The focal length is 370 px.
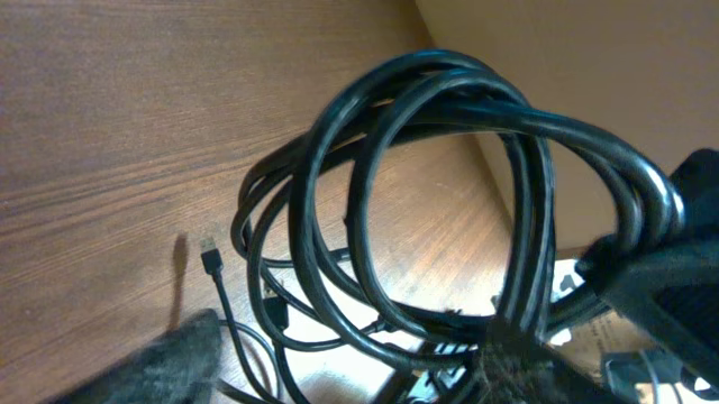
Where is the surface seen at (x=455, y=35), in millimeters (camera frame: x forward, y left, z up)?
(773, -203, 357)

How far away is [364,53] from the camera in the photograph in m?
0.599

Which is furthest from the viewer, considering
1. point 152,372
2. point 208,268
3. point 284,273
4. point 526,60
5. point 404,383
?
point 526,60

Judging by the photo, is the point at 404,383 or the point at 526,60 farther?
the point at 526,60

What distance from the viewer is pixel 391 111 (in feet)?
0.302

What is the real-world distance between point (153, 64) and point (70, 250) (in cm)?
18.7

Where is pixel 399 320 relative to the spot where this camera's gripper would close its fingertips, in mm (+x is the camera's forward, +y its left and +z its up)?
(21, -13, -4)

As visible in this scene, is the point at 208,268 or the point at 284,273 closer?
the point at 208,268

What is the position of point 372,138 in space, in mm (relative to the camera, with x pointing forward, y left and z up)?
(92, -3, 16)

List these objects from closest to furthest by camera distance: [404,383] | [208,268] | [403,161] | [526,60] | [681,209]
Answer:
[681,209] → [208,268] → [404,383] → [403,161] → [526,60]

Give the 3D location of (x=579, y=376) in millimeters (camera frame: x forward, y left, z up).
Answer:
(64, -39, -31)

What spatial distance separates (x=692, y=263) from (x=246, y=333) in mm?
330

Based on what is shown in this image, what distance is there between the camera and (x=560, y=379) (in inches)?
2.62

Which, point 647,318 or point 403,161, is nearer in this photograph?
point 647,318

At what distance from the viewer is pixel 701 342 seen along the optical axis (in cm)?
12.1

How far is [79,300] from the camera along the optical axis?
0.263m

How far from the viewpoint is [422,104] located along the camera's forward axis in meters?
0.096

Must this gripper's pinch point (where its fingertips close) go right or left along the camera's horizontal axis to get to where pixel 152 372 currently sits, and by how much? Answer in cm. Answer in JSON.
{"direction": "left", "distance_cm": 3.6}

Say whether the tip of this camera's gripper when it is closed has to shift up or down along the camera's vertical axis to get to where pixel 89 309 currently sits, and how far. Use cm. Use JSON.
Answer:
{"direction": "down", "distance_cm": 4.5}

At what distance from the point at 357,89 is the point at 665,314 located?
0.395 ft

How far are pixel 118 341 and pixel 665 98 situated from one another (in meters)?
0.822

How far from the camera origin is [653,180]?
0.097 m

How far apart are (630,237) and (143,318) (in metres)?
0.321

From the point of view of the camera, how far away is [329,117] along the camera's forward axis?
92mm

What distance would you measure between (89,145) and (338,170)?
0.271 meters

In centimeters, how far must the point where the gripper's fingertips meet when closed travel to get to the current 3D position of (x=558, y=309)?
7.3

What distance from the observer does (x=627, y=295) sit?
0.365ft
